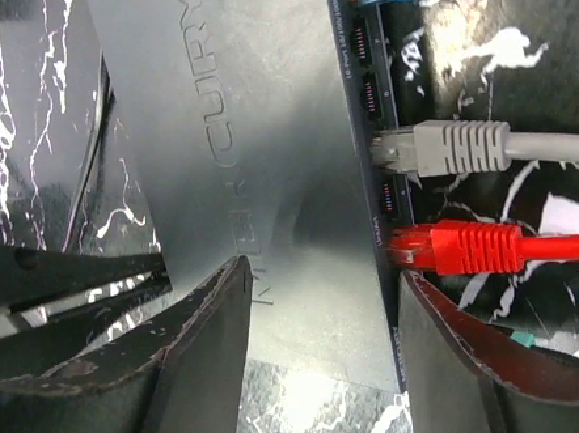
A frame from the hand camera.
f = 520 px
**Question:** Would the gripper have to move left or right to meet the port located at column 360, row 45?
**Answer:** right

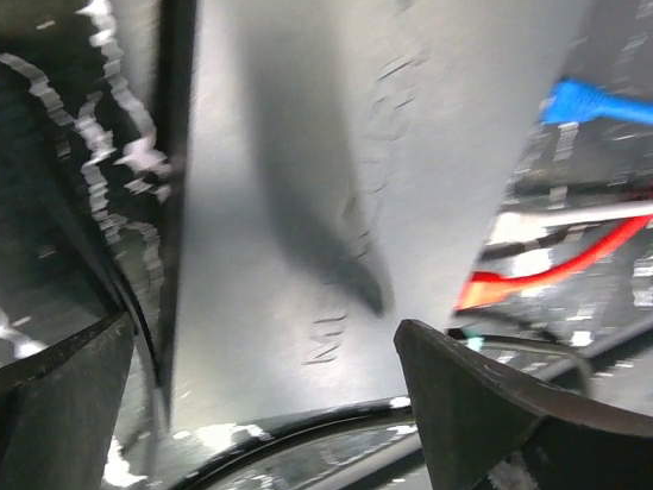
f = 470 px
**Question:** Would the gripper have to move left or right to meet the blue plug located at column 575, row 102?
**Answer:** right

